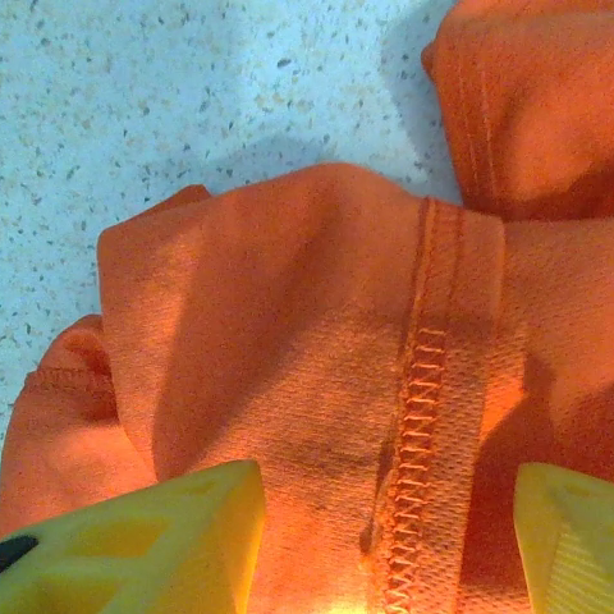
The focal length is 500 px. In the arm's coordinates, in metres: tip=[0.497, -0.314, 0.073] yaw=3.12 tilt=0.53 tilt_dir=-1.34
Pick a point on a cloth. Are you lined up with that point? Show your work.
Cloth: pixel (377, 342)
Going straight down, the gripper lands at: (391, 478)
Offset right in the picture ≈ -0.003 m
Offset up in the picture ≈ 0.027 m
Picture right, in the arm's axes = (cos(yaw), sin(yaw)) = (cos(3.12), sin(3.12)) = (-1.000, 0.022)
Picture up, in the arm's axes = (-sin(yaw), cos(yaw)) = (-0.022, -1.000)
Move = offset right × picture right + offset up × picture up = -0.003 × (-1.000, 0.022) + 0.027 × (-0.022, -1.000) = (0.002, -0.027) m
Goal = tip + move = (0.497, -0.314) + (0.002, -0.027) = (0.499, -0.341) m
Distance to move = √(0.002² + (-0.027)²) = 0.027 m
Lined up (within 0.02 m)? 0.027 ≥ 0.02, so no
